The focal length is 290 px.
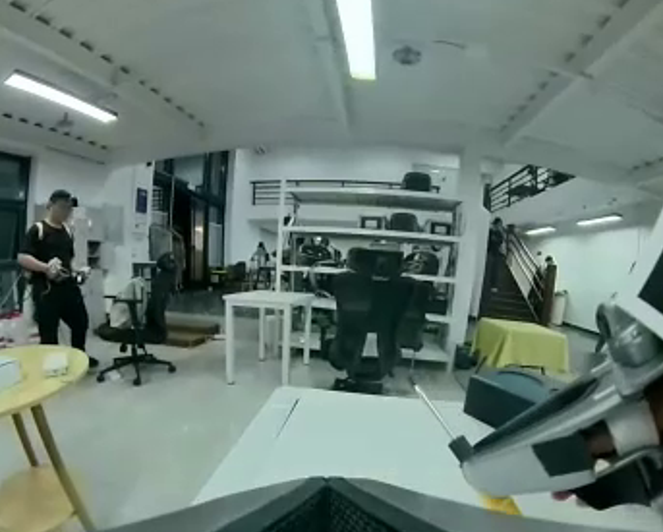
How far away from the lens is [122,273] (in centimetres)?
401.6

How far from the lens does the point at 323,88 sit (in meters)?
2.933

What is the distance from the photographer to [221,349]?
10.424 ft

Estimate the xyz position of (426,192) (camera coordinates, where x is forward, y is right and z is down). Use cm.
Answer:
(291.7, 93.8, -75.8)

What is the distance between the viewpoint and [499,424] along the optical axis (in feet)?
1.177

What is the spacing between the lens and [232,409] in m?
1.830

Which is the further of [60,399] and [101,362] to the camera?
[101,362]

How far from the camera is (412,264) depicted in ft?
10.239

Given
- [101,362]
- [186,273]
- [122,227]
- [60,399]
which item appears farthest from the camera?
[186,273]

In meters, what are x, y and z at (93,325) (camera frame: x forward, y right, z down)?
(3.395, -3.373, 0.679)

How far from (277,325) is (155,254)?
3.565m

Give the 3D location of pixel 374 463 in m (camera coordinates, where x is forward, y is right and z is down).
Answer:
(0.287, 0.052, 0.228)

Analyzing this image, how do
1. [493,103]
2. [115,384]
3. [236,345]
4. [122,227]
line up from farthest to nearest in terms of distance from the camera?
[122,227] > [236,345] > [493,103] > [115,384]

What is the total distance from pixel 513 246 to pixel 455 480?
253.91 inches

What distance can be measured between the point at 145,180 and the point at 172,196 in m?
0.683

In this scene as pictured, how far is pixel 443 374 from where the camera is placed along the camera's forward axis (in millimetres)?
2831

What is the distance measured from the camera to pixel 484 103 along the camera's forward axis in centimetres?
281.1

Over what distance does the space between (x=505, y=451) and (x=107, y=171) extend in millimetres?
5735

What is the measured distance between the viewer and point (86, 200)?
372.7 centimetres

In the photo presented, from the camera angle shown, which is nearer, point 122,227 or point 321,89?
point 321,89

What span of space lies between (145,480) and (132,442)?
386mm

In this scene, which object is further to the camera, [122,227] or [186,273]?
[186,273]

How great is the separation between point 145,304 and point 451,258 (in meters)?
3.274
